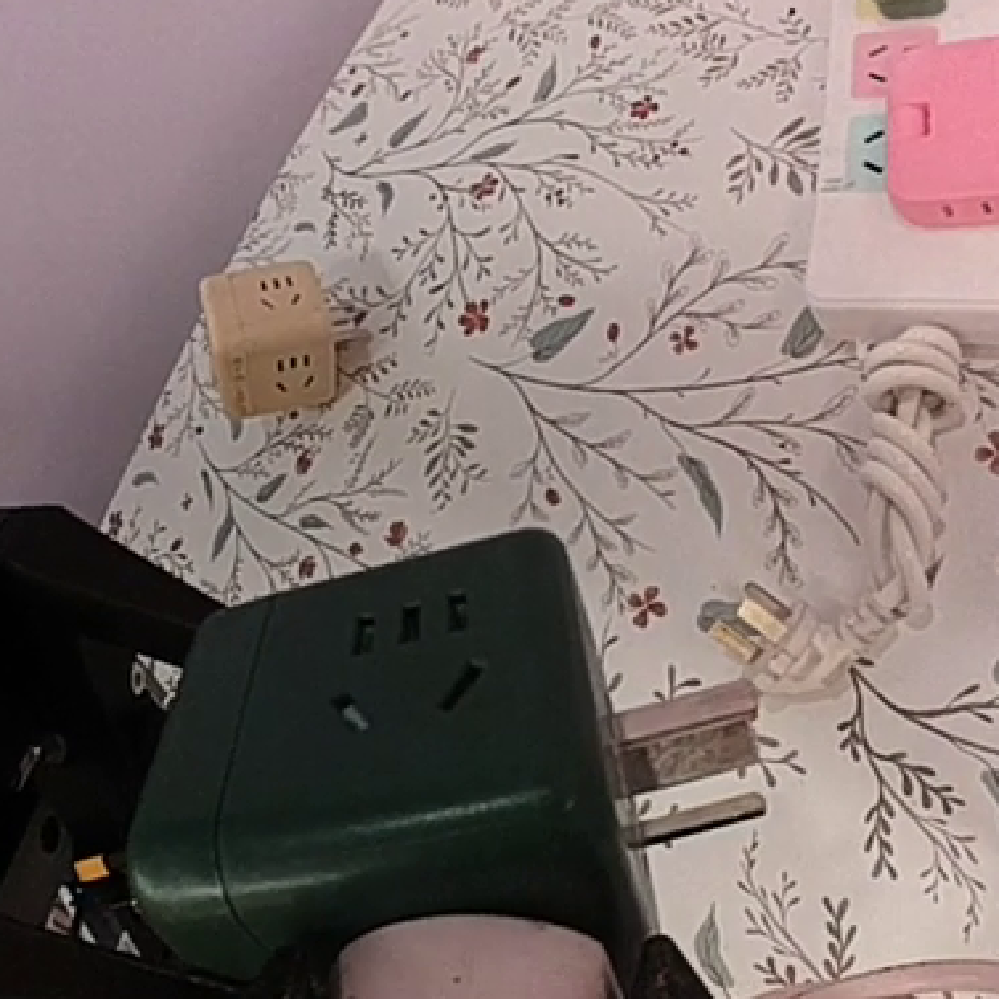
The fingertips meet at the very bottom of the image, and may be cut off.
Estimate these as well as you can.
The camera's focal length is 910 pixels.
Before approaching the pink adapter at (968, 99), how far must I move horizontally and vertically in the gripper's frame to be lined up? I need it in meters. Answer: Move the gripper 0.16 m to the right and 0.11 m up.
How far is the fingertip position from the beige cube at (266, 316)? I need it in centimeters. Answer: 36 cm from the fingertips.
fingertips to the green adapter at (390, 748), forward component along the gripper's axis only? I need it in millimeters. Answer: Around 16 mm forward.
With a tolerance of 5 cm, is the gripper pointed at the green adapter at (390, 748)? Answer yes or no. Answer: yes
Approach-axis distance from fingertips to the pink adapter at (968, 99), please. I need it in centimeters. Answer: Close to 20 cm.
